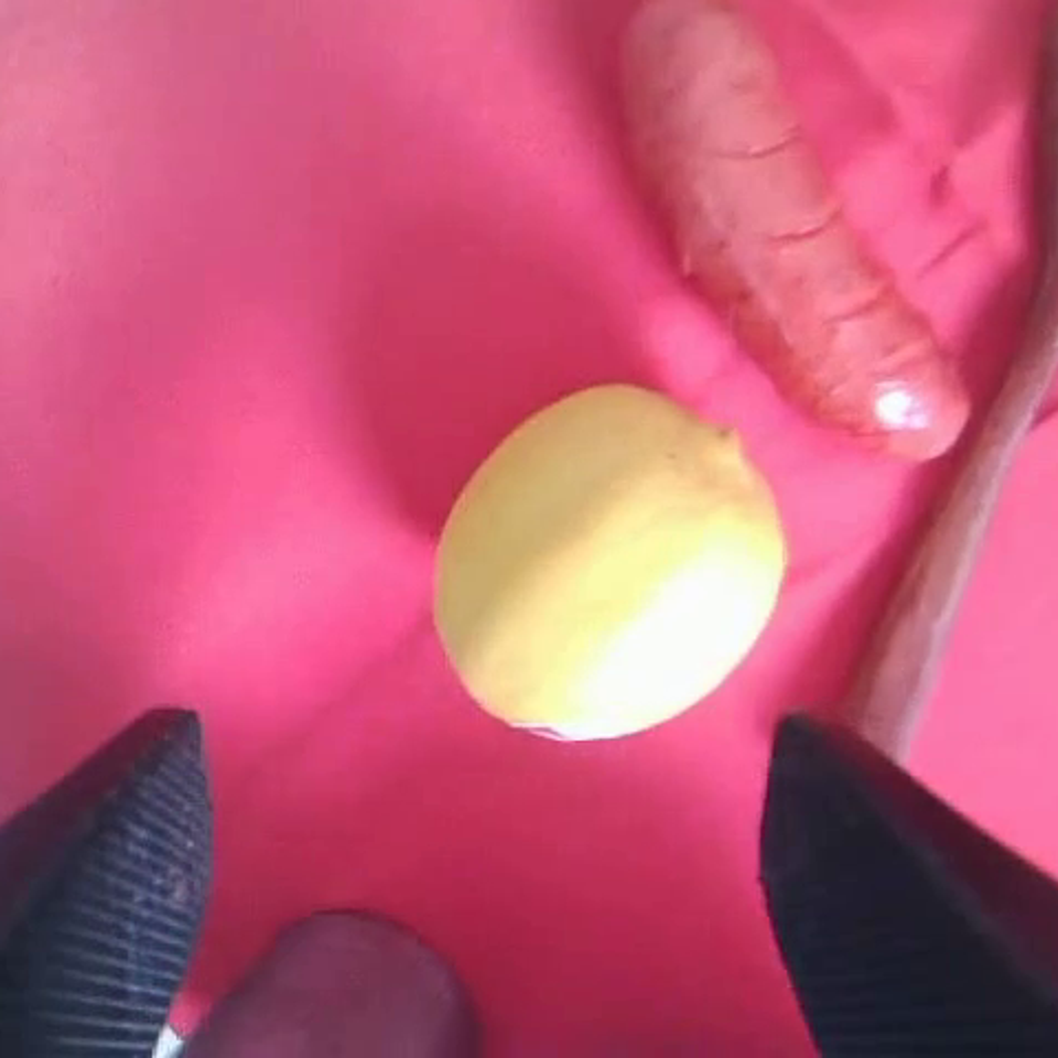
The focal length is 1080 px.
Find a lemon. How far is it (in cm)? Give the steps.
Pixel: (611, 549)
Edges: (453, 664), (752, 469)
Size in the image = √((752 − 453)² + (664 − 469)²) = 357 px
Actual size ≈ 6.2 cm
Distance from the camera = focal length × actual size ÷ size in the image = 1080 × 6.2 ÷ 357 = 18.8 cm
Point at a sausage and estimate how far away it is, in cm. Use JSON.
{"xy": [724, 155], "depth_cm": 18.7}
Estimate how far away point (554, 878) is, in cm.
24.4
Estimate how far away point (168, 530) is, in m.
0.245
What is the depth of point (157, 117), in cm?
22.9
